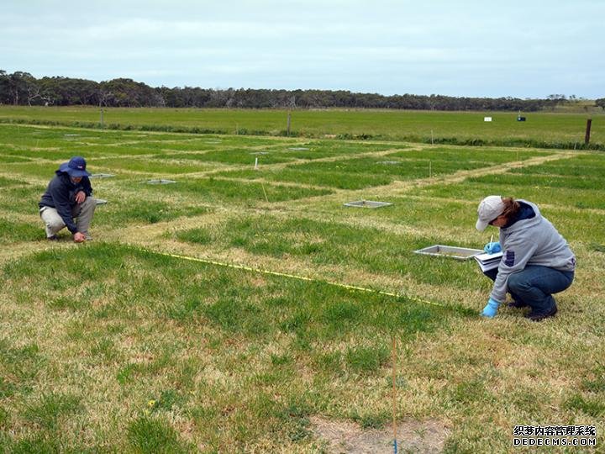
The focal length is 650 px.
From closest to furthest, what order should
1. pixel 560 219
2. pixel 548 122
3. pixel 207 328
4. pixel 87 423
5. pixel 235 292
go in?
pixel 87 423 → pixel 207 328 → pixel 235 292 → pixel 560 219 → pixel 548 122

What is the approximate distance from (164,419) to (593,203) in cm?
1200

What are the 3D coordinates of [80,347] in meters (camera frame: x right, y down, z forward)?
(-1.88, 1.02, 5.54)

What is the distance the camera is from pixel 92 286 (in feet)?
24.1

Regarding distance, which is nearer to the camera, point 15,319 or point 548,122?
point 15,319

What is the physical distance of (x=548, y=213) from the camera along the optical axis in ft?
41.3

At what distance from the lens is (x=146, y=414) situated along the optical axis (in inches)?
173

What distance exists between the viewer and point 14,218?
11742 mm

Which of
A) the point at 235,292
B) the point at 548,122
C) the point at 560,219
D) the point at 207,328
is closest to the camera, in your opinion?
the point at 207,328

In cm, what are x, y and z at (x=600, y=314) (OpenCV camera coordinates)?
(300, 87, 658)

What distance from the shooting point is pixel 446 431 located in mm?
4234

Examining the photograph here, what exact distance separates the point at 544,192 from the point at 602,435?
465 inches

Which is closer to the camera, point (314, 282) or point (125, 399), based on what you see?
point (125, 399)

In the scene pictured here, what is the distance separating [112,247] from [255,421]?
5.50 metres

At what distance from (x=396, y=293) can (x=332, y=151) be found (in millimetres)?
19326

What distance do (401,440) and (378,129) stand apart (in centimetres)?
4585

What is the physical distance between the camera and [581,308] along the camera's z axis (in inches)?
266

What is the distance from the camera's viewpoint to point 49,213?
9812 mm

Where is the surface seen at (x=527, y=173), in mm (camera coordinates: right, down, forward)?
(6599, -1566, 19219)

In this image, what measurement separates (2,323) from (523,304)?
202 inches

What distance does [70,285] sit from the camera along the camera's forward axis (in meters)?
7.40

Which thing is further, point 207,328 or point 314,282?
point 314,282

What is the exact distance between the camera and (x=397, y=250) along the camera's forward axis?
9086 mm
